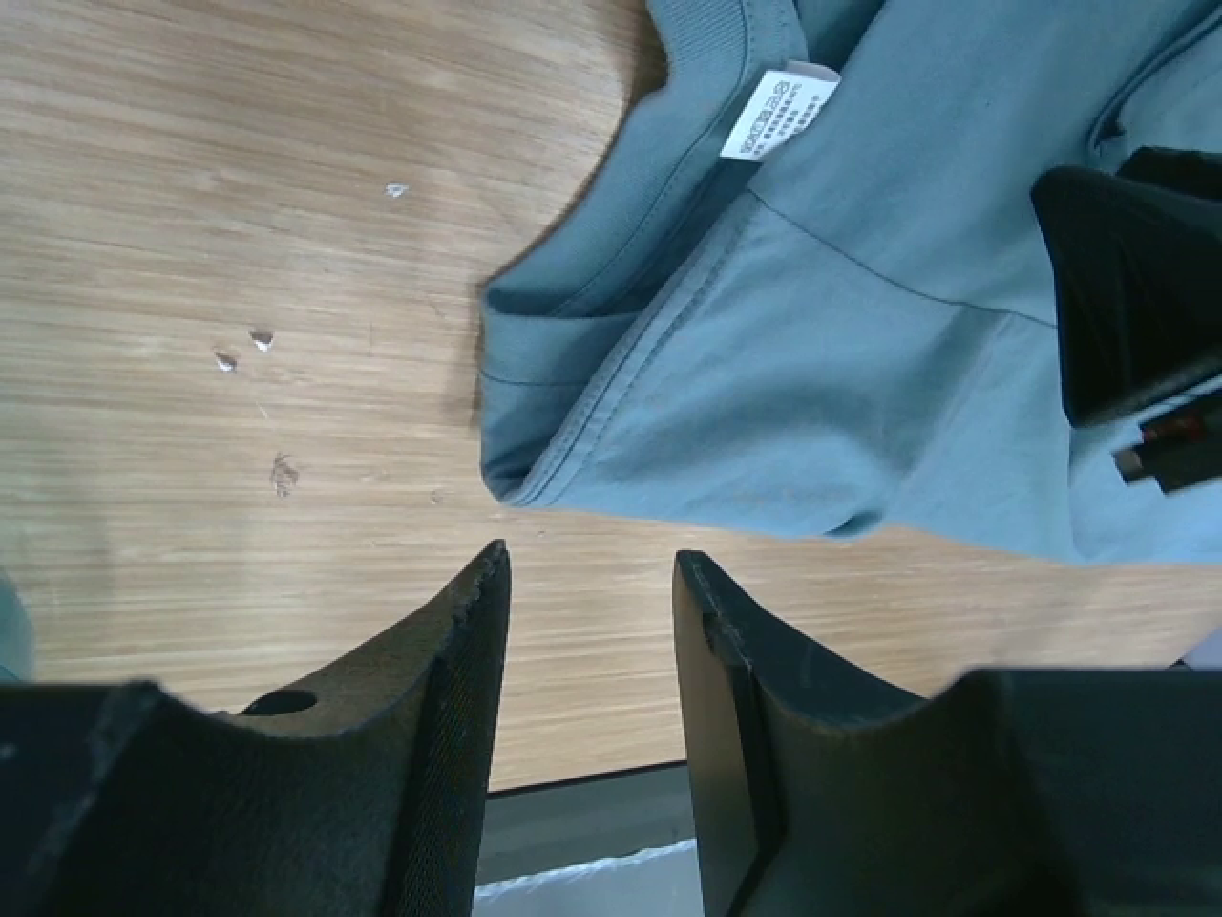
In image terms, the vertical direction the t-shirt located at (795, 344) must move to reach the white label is up.
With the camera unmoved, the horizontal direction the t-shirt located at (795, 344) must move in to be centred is left.
